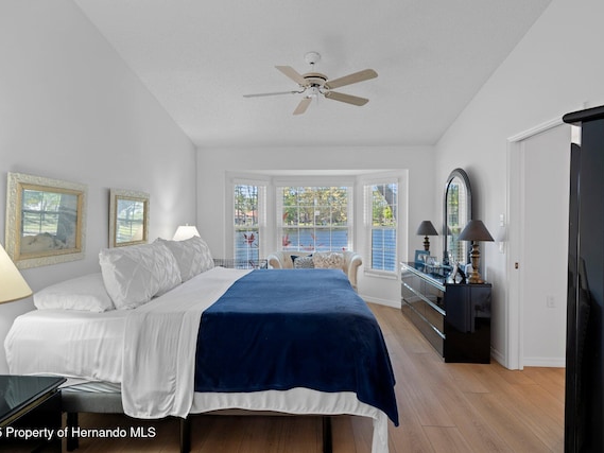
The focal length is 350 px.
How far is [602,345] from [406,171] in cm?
489

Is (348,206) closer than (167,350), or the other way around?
(167,350)

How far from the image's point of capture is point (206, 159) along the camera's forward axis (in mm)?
5541

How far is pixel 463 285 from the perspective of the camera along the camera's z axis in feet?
11.0

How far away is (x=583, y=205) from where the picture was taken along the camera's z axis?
853 millimetres

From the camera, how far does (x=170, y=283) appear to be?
114 inches

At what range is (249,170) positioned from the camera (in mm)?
5548

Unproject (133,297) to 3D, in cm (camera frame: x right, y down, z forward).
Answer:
(-111, 47, 230)

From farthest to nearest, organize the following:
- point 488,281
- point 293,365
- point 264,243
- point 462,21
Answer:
1. point 264,243
2. point 488,281
3. point 462,21
4. point 293,365

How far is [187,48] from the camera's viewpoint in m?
3.26

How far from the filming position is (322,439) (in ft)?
7.11

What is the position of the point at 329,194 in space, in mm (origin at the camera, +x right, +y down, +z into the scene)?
(487, -566, 6242)

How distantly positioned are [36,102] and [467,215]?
4.03 m

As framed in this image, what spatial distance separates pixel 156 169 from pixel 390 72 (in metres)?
2.82

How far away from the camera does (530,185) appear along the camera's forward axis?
10.7ft

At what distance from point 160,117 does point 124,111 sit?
0.82m

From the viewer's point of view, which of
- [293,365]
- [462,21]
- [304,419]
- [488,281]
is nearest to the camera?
[293,365]

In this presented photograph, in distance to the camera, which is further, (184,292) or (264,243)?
(264,243)

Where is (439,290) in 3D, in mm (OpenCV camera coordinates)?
(1388, 641, 3538)

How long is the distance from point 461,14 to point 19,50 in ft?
10.5

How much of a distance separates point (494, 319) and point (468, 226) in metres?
0.97

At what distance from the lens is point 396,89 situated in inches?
155

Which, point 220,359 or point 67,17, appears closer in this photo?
point 220,359
